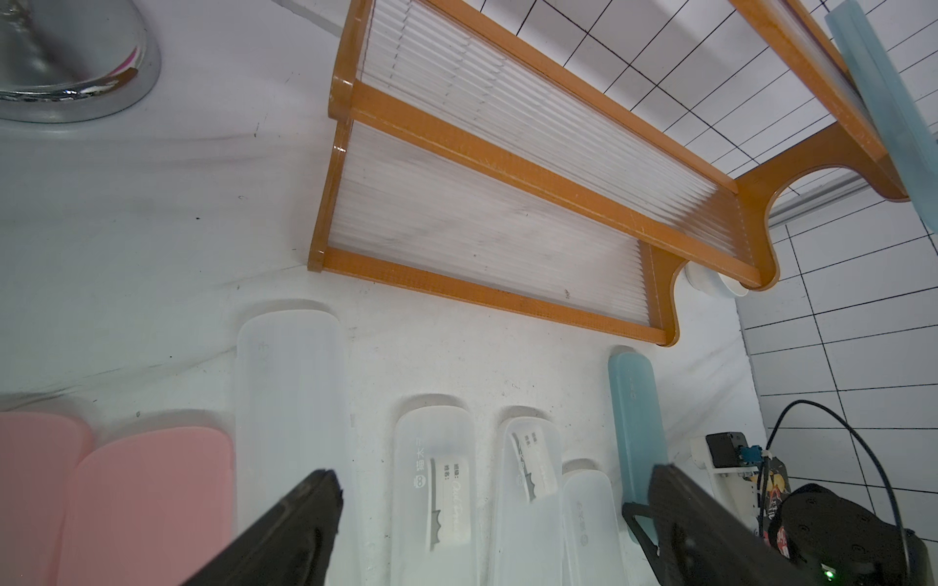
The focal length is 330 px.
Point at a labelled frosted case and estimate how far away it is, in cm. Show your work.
Location: (435, 533)
Endpoints: (393, 495), (474, 495)
Size in pixels = 474 - 393 = 81 px
True size: about 7.6 cm
Distance from the camera = focal length * true size / size in pixels = 330 * 7.6 / 81 = 31.0 cm
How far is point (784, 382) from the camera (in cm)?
62.9
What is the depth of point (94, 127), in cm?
25.1
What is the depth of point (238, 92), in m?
0.31
